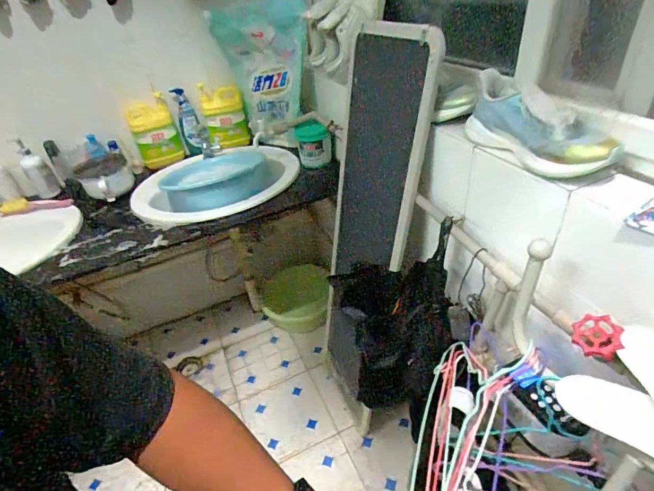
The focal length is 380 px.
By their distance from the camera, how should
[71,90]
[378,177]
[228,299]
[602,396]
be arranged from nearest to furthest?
[602,396], [378,177], [71,90], [228,299]

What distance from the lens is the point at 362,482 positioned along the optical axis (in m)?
1.210

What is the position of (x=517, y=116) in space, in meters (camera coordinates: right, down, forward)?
(0.305, -0.206, 0.612)

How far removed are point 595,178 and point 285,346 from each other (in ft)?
4.462

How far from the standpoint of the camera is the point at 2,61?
1161 mm

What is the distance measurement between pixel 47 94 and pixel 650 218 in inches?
62.48

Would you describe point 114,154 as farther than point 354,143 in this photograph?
Yes

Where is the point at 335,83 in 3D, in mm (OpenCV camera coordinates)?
(22, -441, 1043)

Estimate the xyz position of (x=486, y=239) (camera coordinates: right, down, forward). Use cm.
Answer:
(31.4, -1.2, 75.5)

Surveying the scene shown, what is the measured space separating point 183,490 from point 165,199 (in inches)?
38.72

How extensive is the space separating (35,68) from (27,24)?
123 millimetres

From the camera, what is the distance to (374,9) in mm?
938

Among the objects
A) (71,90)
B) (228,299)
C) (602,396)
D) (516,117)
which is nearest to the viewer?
(602,396)

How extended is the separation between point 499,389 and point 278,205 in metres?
0.766

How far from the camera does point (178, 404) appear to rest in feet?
1.148

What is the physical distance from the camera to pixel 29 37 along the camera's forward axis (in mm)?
1164

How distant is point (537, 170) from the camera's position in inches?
22.70

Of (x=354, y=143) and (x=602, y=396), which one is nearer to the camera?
(x=602, y=396)

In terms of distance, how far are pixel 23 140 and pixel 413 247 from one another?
1.297 m

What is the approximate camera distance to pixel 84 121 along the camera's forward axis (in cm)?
131.6

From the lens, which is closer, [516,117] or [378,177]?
[516,117]

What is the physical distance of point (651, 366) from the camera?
0.475 metres

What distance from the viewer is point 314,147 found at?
123.3cm
